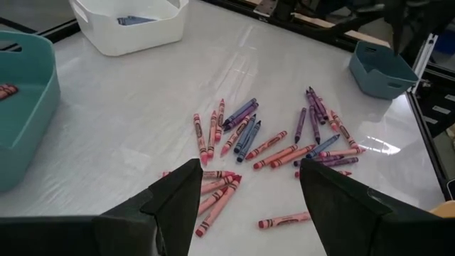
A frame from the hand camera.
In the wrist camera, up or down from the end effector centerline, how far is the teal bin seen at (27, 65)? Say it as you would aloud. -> Three centimetres up
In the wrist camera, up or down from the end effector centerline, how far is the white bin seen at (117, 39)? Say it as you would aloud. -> Seven centimetres up
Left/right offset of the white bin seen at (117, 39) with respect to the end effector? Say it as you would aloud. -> Twenty-two centimetres left
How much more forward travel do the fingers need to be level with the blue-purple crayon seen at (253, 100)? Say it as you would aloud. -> Thirty-three centimetres
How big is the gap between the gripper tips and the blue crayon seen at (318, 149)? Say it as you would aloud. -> Thirty-one centimetres
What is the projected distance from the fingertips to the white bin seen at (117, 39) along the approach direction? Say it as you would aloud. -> Thirty-six centimetres
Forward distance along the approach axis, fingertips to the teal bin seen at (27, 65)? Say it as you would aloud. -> Twenty-five centimetres
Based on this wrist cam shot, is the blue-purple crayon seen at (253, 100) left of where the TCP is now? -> No
